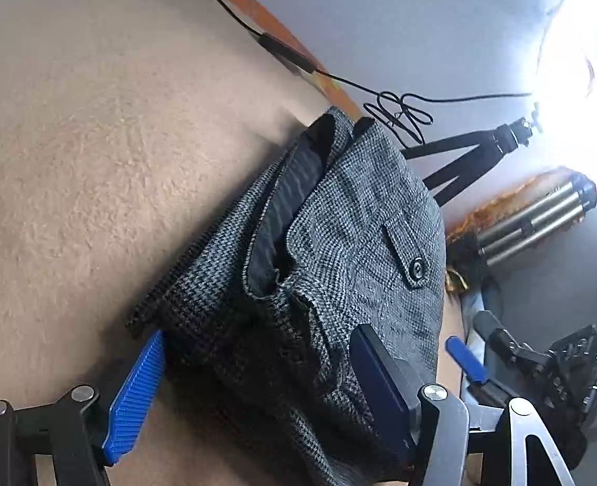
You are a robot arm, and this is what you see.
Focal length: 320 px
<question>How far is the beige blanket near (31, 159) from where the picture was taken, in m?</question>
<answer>about 0.099 m</answer>
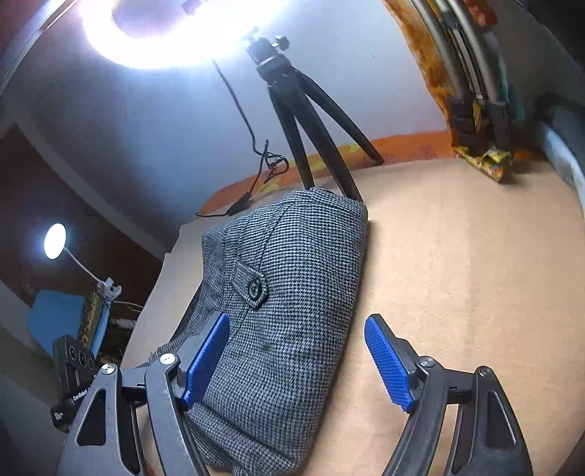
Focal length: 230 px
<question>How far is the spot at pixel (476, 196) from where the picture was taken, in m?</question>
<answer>about 0.153 m</answer>
